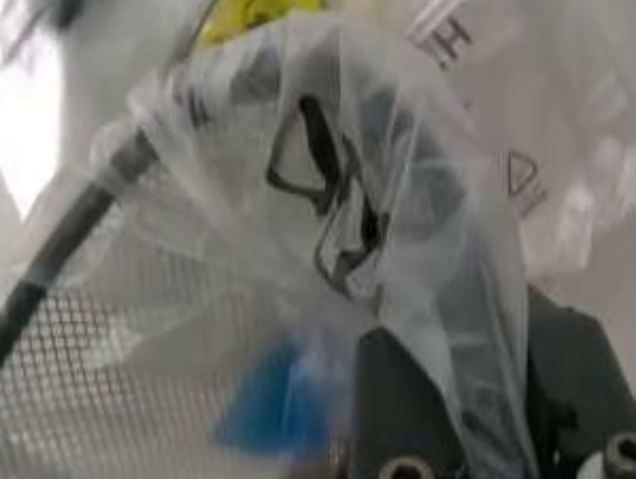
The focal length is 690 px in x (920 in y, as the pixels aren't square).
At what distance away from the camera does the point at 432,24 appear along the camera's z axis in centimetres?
33.6

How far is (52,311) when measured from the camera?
0.222 meters

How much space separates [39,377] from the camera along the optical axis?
0.749ft

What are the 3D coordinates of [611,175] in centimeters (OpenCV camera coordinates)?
(15.2, -2.5, 34.5)

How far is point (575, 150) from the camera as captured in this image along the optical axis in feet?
1.135

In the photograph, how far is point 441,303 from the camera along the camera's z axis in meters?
0.104

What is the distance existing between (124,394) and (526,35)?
22.6cm

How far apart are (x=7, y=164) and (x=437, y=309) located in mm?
388

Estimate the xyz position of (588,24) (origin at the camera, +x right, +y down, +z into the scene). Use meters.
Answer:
(0.134, -0.080, 0.335)

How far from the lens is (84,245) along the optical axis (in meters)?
0.213

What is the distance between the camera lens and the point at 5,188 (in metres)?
0.485

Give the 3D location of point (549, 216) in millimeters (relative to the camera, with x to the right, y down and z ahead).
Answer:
(123, -9, 355)

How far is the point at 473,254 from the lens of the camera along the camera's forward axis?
0.105 metres

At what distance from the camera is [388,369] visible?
4.18 inches

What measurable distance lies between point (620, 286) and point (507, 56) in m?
0.178
